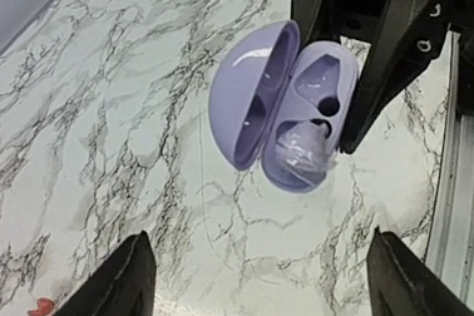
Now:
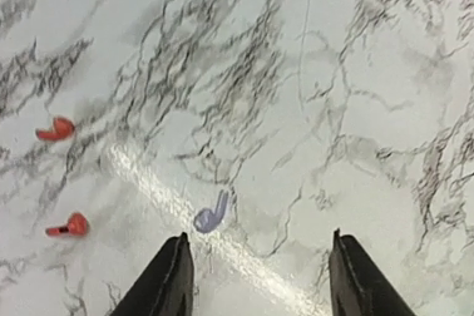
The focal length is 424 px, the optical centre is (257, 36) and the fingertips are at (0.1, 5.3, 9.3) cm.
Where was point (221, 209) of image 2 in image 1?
out of view
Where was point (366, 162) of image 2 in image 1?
[271, 275]
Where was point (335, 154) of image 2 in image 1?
[245, 276]
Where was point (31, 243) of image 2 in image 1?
out of view
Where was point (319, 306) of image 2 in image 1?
out of view
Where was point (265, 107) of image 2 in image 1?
[184, 254]
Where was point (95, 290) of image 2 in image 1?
out of view
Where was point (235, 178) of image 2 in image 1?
[174, 313]
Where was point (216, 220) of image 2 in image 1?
out of view
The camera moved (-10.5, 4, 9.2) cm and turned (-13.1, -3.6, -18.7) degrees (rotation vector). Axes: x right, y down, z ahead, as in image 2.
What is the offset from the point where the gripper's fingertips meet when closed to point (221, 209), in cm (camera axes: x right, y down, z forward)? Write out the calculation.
Same point in image 1: out of view, so can't triangulate
Estimated depth ~ 28.0 cm
Right of the camera ~ -2.5 cm
Down from the camera ~ 12.2 cm
Offset = (right, down, depth) - fingertips = (-2.5, 12.2, 28.0) - (0.1, 5.3, 9.3) = (-2.6, 6.9, 18.7) cm
Would the fingertips close on that exact spot? no
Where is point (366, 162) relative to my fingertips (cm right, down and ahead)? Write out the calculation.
Same point in image 1: (271, 275)
Lens distortion: too large to triangulate
Estimated depth ~ 30.4 cm
Right of the camera ~ 8.3 cm
Down from the camera ~ 9.5 cm
Offset = (right, down, depth) - fingertips = (8.3, 9.5, 30.4) - (0.1, 5.3, 9.3) = (8.2, 4.2, 21.1) cm
Would the fingertips close on that exact spot? no
